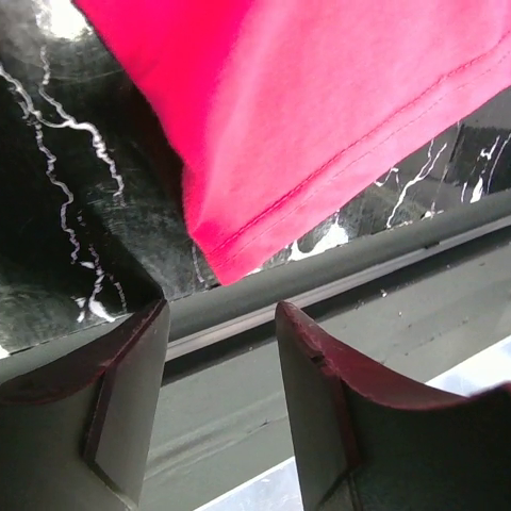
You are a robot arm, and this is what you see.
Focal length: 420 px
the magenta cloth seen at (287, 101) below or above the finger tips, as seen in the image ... Above.
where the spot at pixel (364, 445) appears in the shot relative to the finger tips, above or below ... Below.
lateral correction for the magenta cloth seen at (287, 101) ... Right.
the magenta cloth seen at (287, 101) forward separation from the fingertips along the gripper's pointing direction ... 0.036m.
